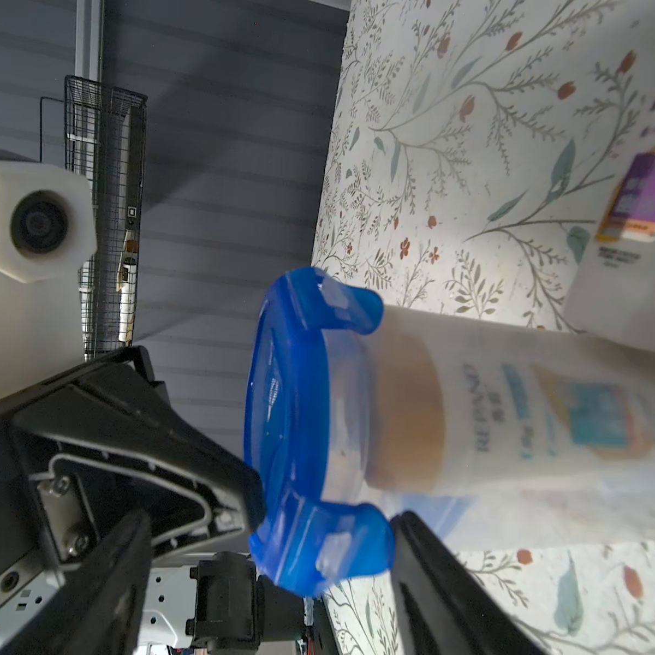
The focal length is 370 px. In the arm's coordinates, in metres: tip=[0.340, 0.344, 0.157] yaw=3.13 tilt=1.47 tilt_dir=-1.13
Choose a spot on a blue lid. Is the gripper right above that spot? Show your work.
Blue lid: pixel (353, 526)
Where the gripper would land: (456, 540)
Offset right in the image ≈ 0.011 m, ignoring height (the point only appears left of the landing spot because of the viewpoint)
Offset up in the image ≈ 0.000 m
Image right, in the arm's axes = (cos(yaw), sin(yaw)) = (cos(3.13), sin(3.13)) = (-1.000, 0.012)
Image up, in the arm's axes = (-sin(yaw), cos(yaw)) = (-0.012, -1.000)
Move = offset right · image right + offset up · image up = 0.011 · (-1.000, 0.012) + 0.000 · (-0.012, -1.000) = (-0.011, 0.000) m
Goal = tip + move = (0.340, 0.344) + (-0.011, 0.000) = (0.329, 0.344) m
Length of the move = √((-0.011)² + 0.000²) = 0.011 m
Lined up (within 0.02 m)? 0.011 < 0.02, so yes
